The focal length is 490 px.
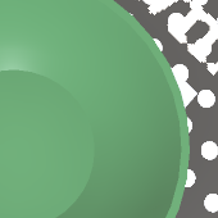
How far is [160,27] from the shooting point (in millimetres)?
208

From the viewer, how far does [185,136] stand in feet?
0.542

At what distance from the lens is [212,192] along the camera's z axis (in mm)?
203

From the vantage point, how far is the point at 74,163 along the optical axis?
0.189m

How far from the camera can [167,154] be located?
0.170m

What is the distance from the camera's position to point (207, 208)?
0.201 m

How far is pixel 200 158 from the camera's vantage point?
0.204 meters
